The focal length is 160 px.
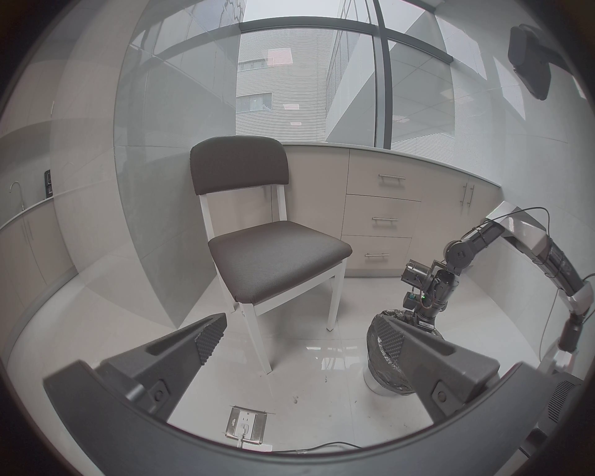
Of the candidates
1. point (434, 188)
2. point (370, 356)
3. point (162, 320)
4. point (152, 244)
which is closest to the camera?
point (370, 356)

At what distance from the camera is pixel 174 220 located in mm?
614

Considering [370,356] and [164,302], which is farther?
[164,302]

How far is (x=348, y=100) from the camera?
3.304 feet

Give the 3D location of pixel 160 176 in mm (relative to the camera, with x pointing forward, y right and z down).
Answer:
(496, -556, -253)

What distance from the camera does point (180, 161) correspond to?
0.598 m

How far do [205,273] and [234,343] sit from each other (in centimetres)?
48.3

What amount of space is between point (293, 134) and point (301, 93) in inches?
14.19

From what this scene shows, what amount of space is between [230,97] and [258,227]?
1.115m

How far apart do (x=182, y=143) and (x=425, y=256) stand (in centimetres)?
152.7

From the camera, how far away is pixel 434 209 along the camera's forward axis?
74.8 centimetres

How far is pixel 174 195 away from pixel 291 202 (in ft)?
1.840

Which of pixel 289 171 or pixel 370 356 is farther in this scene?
pixel 289 171

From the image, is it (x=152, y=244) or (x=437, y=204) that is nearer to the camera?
(x=152, y=244)

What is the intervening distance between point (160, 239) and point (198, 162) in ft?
1.191

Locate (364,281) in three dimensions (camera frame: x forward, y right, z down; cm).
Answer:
(100.0, 44.5, 28.8)

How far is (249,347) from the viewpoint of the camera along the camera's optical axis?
0.581 metres

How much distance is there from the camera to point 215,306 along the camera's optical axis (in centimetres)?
77.2

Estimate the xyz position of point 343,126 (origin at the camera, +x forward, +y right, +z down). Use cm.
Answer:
(111.6, 37.2, -91.3)

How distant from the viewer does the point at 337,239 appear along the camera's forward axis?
1.695 ft

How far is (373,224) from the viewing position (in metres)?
0.821

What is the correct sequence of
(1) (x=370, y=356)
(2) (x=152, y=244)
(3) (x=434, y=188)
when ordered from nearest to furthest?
(1) (x=370, y=356) → (2) (x=152, y=244) → (3) (x=434, y=188)

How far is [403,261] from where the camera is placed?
35.76 inches
